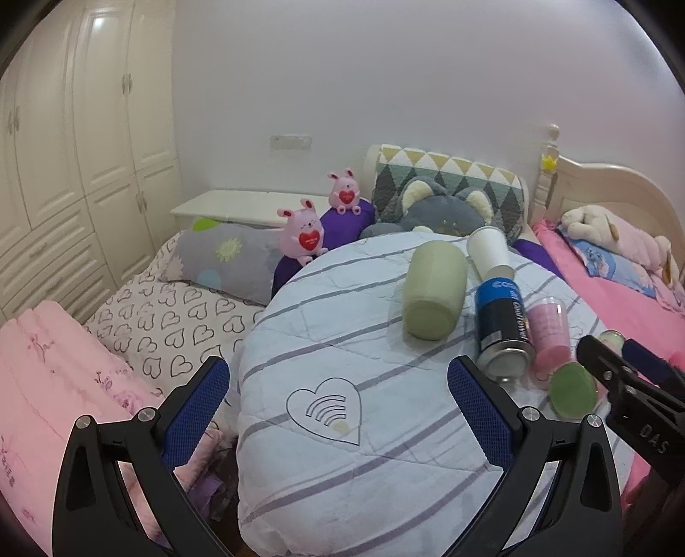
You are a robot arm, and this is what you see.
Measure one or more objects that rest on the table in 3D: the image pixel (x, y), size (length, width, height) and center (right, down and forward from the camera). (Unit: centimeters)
green round lid: [427, 320], [5.6, 0.8, 4.6], [8.9, 4.7, 26.1] cm

